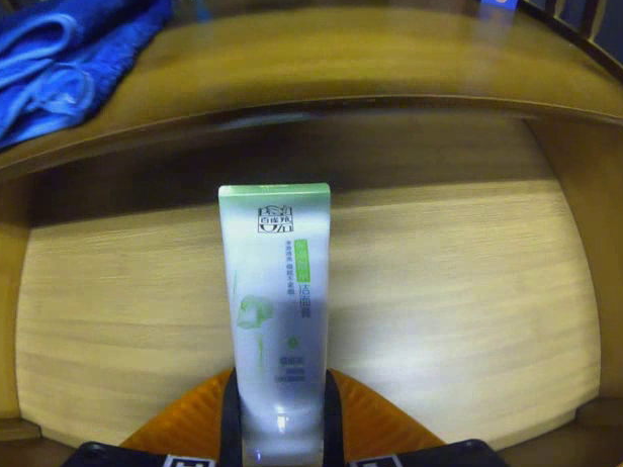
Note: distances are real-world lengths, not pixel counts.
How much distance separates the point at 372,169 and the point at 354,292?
4.26 inches

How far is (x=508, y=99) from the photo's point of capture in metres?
0.12

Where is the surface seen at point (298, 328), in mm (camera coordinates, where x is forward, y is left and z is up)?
(109, 4, -37)

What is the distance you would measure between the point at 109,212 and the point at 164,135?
0.16m

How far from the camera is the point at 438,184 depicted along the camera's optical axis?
24.0 cm

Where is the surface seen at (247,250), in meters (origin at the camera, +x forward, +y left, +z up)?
(0.104, 0.020, -0.006)

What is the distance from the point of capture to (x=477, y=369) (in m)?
0.18

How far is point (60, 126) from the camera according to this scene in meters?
0.12

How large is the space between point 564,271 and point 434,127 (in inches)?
6.98

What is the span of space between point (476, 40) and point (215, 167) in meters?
0.22

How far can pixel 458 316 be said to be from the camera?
20.1 centimetres

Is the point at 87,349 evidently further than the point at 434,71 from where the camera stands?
Yes

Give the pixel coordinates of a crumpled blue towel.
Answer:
[30, 74]

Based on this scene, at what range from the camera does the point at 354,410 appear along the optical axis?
3.92 inches

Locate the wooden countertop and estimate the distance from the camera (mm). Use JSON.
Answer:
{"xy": [359, 57], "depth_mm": 130}

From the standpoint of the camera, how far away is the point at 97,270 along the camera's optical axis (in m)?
0.22

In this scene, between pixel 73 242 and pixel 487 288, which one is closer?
pixel 487 288

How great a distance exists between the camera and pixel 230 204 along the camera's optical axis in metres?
0.10

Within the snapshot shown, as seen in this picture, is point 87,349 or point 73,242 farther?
point 73,242
